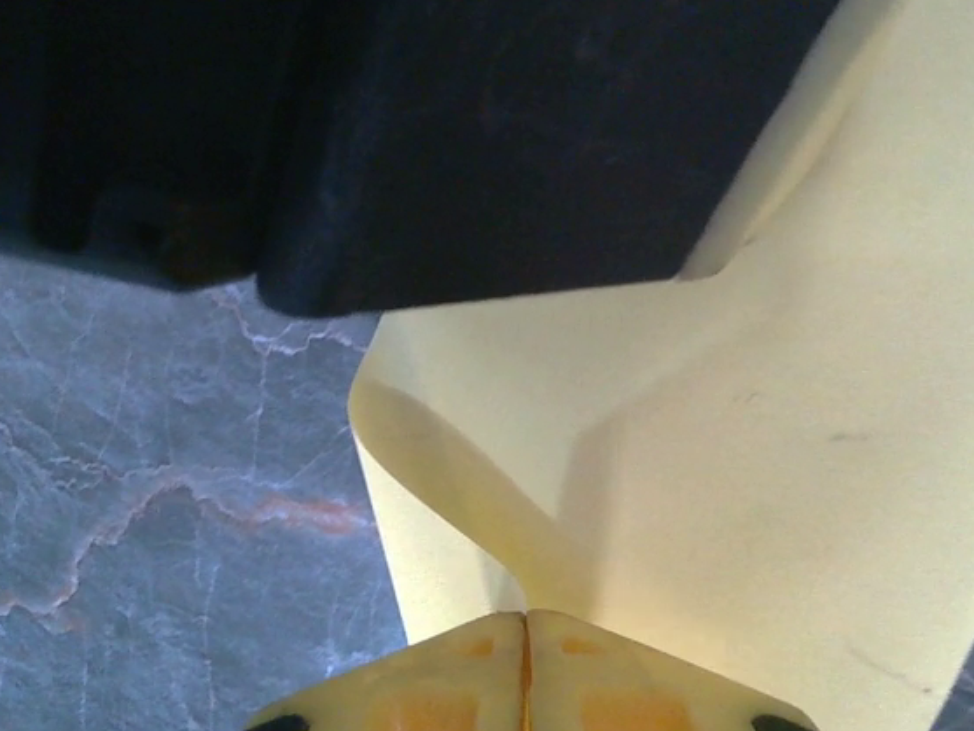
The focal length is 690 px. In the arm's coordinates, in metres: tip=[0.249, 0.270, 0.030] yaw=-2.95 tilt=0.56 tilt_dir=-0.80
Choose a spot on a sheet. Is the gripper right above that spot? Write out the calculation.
Sheet: pixel (800, 462)
Spot straight below the gripper: (558, 612)
Gap right in the picture: about 0.035 m
Gap up in the picture: about 0.025 m
Picture right, in the arm's axes = (cos(yaw), sin(yaw)) = (cos(-2.95), sin(-2.95)) = (-0.982, -0.190)
Picture up, in the arm's axes = (-sin(yaw), cos(yaw)) = (0.190, -0.982)
Move = gap right * picture right + gap up * picture up = 0.035 * (-0.982, -0.190) + 0.025 * (0.190, -0.982) = (-0.030, -0.031) m
Goal = tip + move = (0.249, 0.270) + (-0.030, -0.031) = (0.219, 0.239) m
Length of the move = sqrt((-0.030)^2 + (-0.031)^2) = 0.043 m
Lined up (within 0.02 m)? 0.043 >= 0.02, so no
